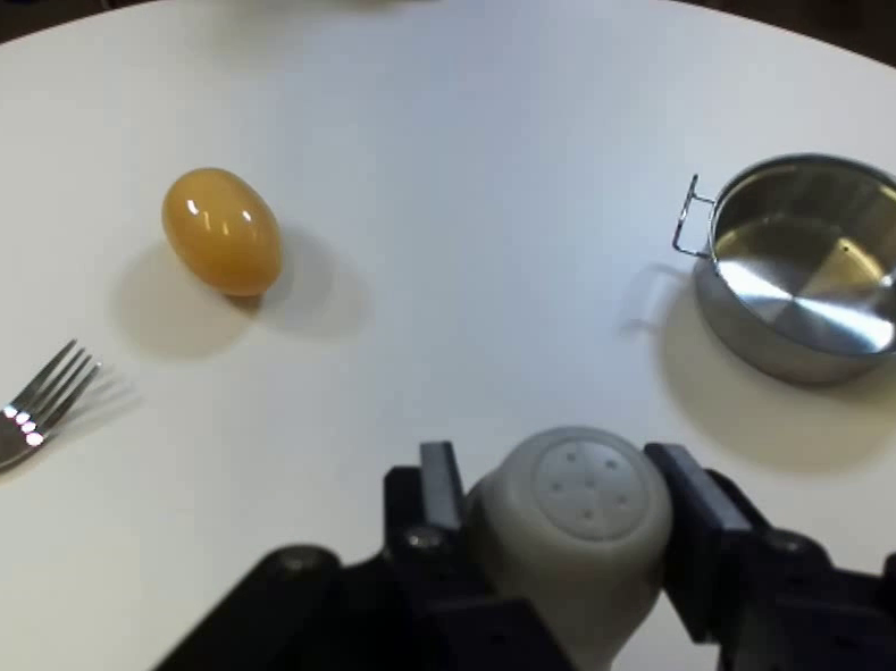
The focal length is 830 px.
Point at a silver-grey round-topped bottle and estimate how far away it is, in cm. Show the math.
Location: (577, 550)
Opposite edges: (507, 456), (652, 606)
Apparent span = sqrt((652 - 507)^2 + (606 - 456)^2) = 209 px
True span: about 3.4 cm
Depth = focal length * true span / apparent span = 830 * 3.4 / 209 = 13.5 cm
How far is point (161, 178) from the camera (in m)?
0.396
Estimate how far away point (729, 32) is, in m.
0.441
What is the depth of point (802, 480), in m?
0.333
